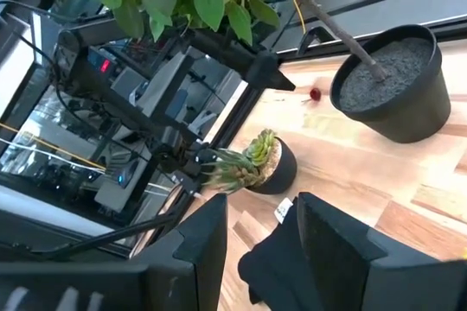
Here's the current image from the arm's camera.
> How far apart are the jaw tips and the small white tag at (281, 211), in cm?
36.0
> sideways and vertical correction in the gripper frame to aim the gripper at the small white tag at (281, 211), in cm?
right 5.7 and down 19.0
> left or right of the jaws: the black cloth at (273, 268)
right
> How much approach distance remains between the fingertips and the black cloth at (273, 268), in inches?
8.3
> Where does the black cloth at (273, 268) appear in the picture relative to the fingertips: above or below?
below
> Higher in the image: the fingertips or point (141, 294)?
the fingertips
